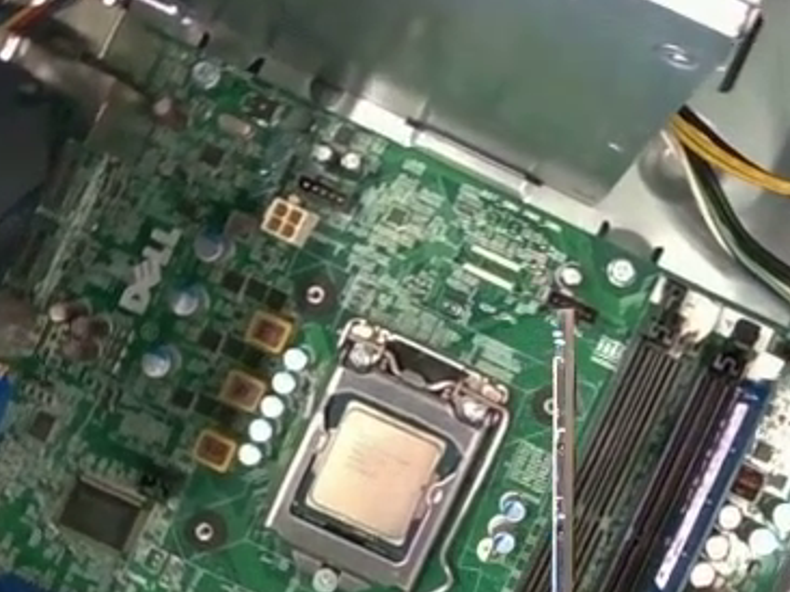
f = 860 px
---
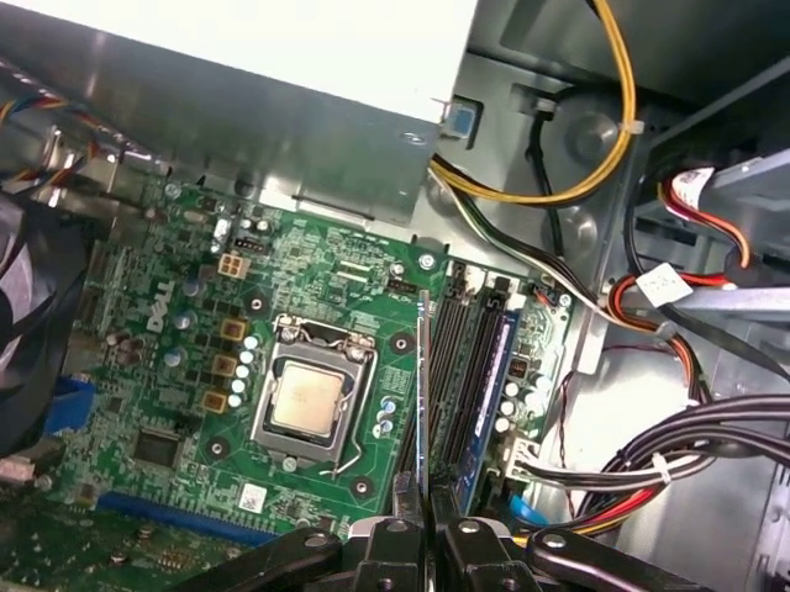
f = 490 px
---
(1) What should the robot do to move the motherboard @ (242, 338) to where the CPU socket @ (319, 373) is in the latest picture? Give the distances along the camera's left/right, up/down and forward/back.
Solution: Right 39 millimetres; down 17 millimetres; back 4 millimetres
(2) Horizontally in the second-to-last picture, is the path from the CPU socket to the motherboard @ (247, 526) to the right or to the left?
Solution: Left
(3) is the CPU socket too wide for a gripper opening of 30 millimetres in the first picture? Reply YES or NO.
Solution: YES
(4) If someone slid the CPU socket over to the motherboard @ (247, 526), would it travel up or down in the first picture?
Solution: Down
